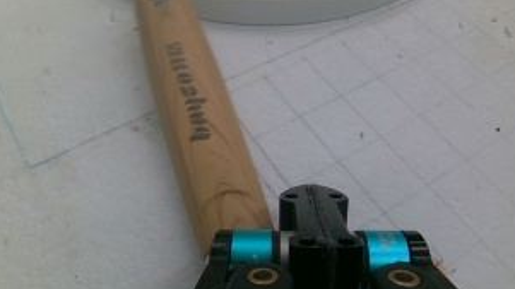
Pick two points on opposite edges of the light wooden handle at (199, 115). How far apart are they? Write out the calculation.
True span ≈ 2.3 cm
Edges: (165, 127), (231, 104)
Span in pixels = √((231 − 165)² + (127 − 104)²) = 70 px
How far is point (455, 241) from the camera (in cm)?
11.2
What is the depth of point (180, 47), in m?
0.133
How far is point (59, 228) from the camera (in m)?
0.111
